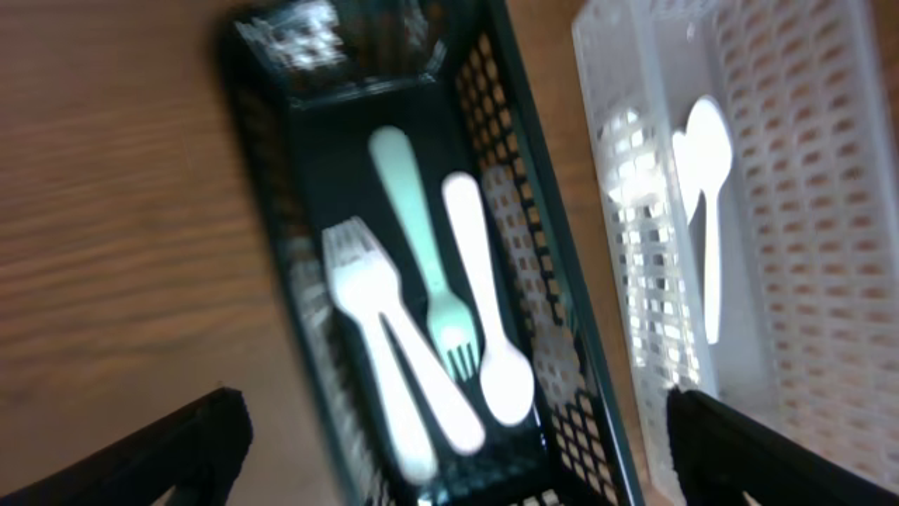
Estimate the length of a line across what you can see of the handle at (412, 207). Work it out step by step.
Physical size ≈ 10.3 cm
Endpoints: (382, 128), (444, 290)
Size in pixels = √((444 − 382)² + (290 − 128)²) = 173 px
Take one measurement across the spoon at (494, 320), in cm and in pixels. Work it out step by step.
Physical size ≈ 15.6 cm
Endpoints: (465, 175), (515, 423)
Size in pixels = √((515 − 465)² + (423 − 175)²) = 253 px
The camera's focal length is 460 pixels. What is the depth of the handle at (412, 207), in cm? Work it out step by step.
Depth = focal length × physical size ÷ size in pixels = 460 × 10.3 ÷ 173 = 27.4 cm
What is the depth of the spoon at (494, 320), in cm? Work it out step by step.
Depth = focal length × physical size ÷ size in pixels = 460 × 15.6 ÷ 253 = 28.4 cm
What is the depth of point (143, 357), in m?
0.252
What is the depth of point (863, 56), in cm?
25.4
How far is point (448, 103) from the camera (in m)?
0.279
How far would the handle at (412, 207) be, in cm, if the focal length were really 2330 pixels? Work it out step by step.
Depth = focal length × physical size ÷ size in pixels = 2330 × 10.3 ÷ 173 = 138.7 cm
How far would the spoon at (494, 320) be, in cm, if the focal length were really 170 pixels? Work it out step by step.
Depth = focal length × physical size ÷ size in pixels = 170 × 15.6 ÷ 253 = 10.5 cm
